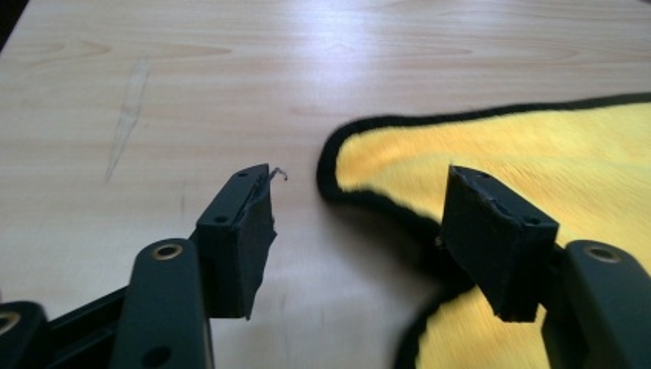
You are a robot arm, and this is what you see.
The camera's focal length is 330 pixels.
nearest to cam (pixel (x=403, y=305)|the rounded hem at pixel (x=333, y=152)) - Pixel (x=403, y=305).
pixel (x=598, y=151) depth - 21.2 cm.
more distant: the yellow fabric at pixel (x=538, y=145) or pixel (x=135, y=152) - The yellow fabric at pixel (x=538, y=145).
